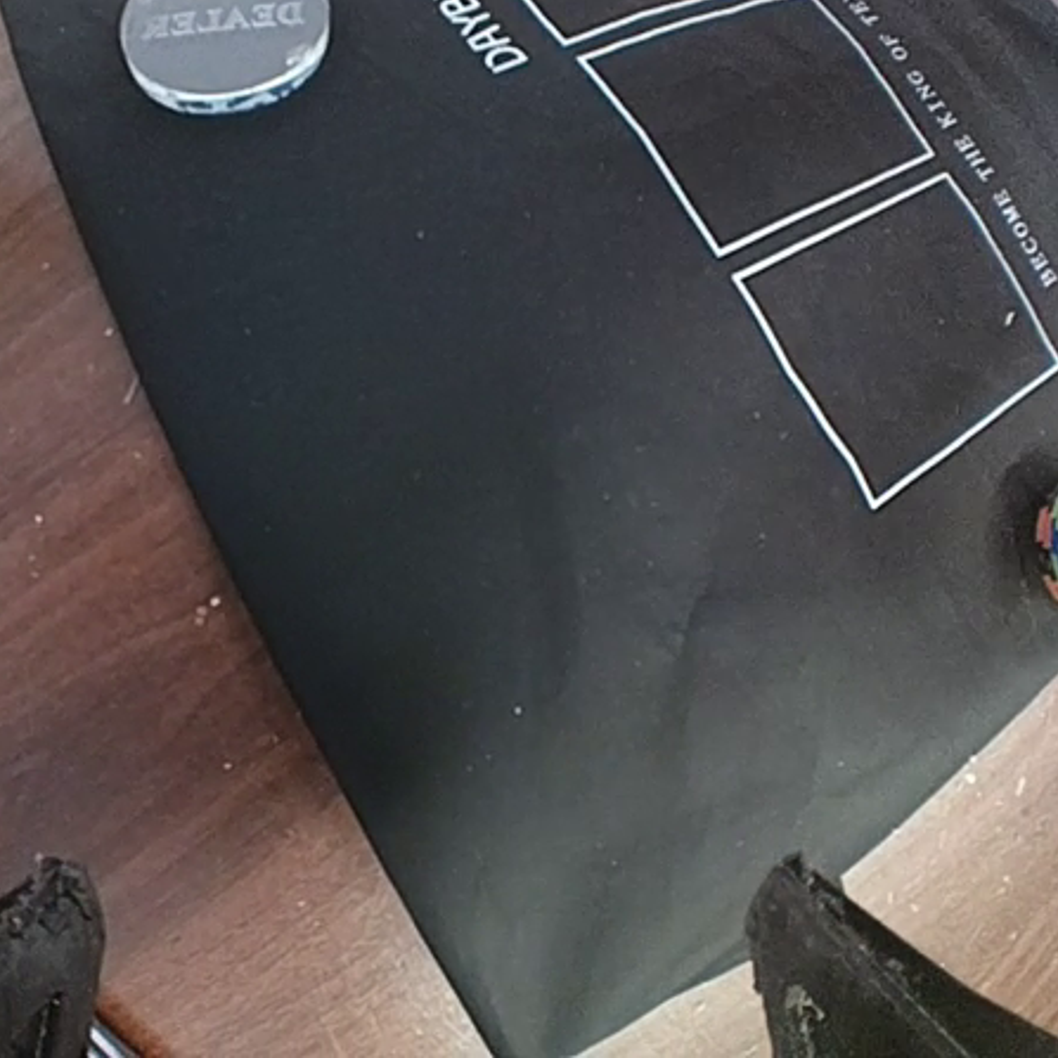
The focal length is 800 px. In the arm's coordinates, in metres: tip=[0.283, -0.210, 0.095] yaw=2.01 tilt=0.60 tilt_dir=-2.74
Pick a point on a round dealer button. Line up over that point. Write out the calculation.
Round dealer button: pixel (226, 22)
Going straight down, the gripper lands at: (423, 806)
Error right in the picture ≈ -0.053 m
Error up in the picture ≈ 0.204 m
Picture right, in the arm's axes = (cos(yaw), sin(yaw)) = (cos(2.01), sin(2.01)) = (-0.425, 0.905)
Picture up, in the arm's axes = (-sin(yaw), cos(yaw)) = (-0.905, -0.425)
Move = error right · picture right + error up · picture up = -0.053 · (-0.425, 0.905) + 0.204 · (-0.905, -0.425) = (-0.162, -0.135) m
New position = tip + move = (0.283, -0.210) + (-0.162, -0.135) = (0.121, -0.345) m
Distance to move = √((-0.162)² + (-0.135)²) = 0.211 m
Already lined up (within 0.02 m)? 0.211 ≥ 0.02, so no
